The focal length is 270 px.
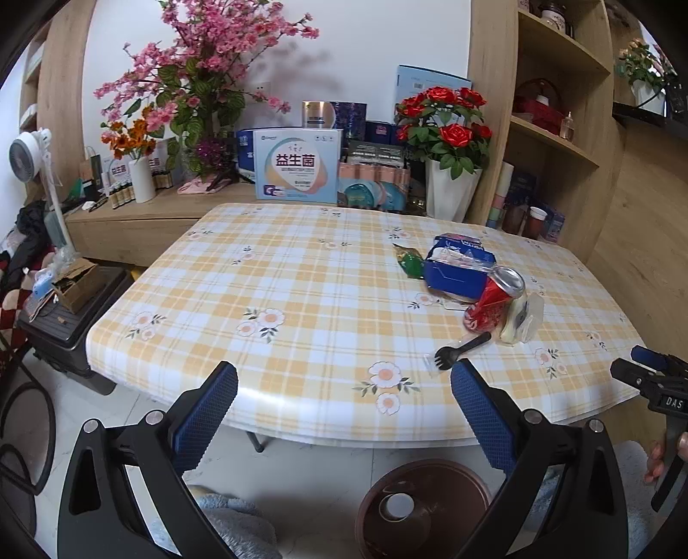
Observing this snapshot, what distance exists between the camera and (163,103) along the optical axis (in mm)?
593

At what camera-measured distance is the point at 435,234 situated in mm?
622

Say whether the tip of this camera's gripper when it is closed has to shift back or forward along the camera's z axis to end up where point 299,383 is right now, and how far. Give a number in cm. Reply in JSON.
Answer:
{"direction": "forward", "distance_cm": 15.2}

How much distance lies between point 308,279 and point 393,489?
0.525 meters

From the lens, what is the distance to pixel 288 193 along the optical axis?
80.6 centimetres

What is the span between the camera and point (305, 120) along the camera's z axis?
0.754m

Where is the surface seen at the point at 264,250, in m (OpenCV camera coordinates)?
(-0.152, -0.070, 0.504)

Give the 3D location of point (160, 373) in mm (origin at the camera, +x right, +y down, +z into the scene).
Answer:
(-234, 113, 268)

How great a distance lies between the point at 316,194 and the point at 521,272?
2.067ft

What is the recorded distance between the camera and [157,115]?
472 millimetres

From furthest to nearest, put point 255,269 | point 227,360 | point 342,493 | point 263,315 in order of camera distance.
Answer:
point 342,493
point 255,269
point 263,315
point 227,360

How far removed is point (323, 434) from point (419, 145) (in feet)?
2.394

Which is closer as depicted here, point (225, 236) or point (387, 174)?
point (225, 236)

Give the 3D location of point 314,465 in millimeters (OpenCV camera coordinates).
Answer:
(-75, 491, 601)

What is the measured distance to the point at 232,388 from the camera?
0.102 m

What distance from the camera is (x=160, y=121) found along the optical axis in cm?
48.2

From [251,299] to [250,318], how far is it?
0.041m

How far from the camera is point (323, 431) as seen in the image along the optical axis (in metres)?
0.252

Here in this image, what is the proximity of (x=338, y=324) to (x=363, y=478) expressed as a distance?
1.709 ft

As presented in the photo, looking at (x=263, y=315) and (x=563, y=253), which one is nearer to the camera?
(x=263, y=315)

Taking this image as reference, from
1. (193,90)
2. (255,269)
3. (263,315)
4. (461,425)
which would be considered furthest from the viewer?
(193,90)

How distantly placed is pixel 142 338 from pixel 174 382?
97 millimetres

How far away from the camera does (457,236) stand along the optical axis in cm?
56.3

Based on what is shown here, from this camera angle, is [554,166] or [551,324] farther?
[554,166]

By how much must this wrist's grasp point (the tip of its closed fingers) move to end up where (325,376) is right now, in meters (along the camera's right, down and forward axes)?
(-0.019, 0.070, 0.162)

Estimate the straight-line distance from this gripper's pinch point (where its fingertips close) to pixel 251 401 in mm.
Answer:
191

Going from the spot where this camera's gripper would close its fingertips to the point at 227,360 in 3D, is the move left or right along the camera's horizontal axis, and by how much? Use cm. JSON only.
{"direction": "left", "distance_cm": 14.0}
